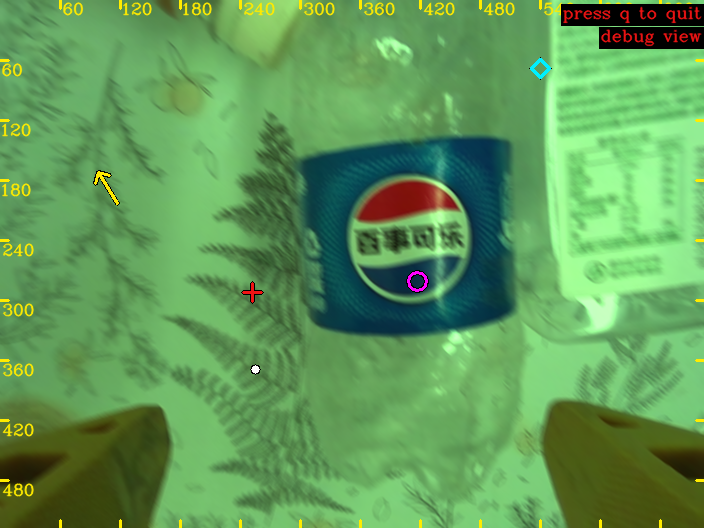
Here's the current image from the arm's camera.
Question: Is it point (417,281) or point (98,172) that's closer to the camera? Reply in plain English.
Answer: Looks like point (417,281).

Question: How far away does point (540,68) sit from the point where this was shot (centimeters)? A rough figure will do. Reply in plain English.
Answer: I'd say 10 centimeters.

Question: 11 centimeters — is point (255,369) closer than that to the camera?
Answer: no

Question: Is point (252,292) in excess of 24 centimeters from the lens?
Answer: no

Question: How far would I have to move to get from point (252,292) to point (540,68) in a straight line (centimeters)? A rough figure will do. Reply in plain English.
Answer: ~11 centimeters

